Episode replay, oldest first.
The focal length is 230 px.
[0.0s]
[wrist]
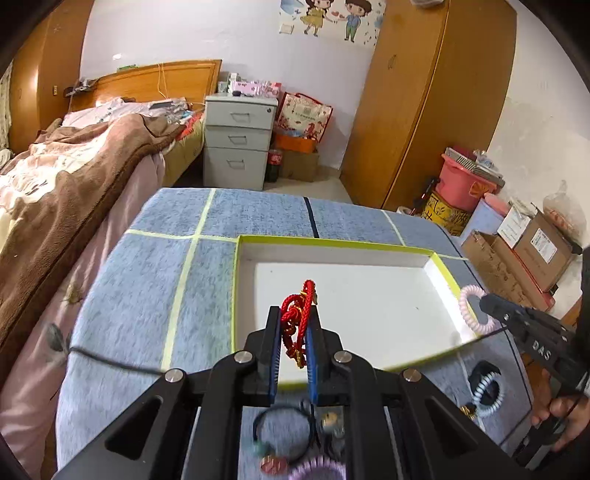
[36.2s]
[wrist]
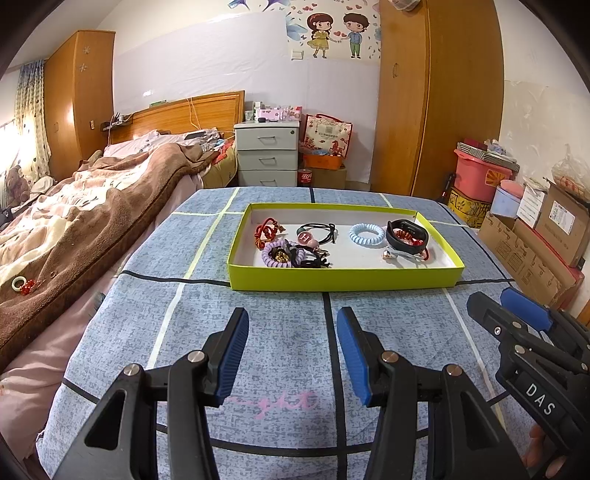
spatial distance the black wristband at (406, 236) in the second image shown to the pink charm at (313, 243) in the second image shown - 0.140 m
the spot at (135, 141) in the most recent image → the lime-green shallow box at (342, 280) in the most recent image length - 2.010 m
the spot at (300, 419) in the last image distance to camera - 0.128 m
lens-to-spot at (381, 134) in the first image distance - 1.091 m
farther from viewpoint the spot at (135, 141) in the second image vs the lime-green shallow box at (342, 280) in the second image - The spot at (135, 141) in the second image
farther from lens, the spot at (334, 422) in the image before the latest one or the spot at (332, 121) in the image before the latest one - The spot at (332, 121) in the image before the latest one
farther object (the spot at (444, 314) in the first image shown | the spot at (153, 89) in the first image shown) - The spot at (153, 89) in the first image shown
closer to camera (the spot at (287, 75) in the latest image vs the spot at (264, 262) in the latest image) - The spot at (264, 262) in the latest image
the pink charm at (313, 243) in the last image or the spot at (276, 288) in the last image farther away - The pink charm at (313, 243) in the last image
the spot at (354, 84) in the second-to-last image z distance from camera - 1.286 m
